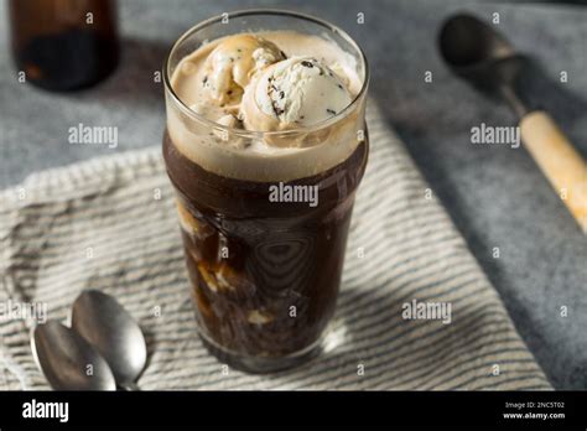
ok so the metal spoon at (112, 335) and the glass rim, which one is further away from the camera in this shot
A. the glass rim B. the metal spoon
B.
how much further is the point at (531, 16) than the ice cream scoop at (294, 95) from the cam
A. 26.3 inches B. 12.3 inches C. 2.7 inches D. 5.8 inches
B.
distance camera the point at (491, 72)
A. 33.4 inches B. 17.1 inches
A.
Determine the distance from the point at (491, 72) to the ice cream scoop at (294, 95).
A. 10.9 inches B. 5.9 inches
A.
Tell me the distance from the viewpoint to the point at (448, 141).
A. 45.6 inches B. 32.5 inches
B.
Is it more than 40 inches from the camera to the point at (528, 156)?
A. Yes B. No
B.
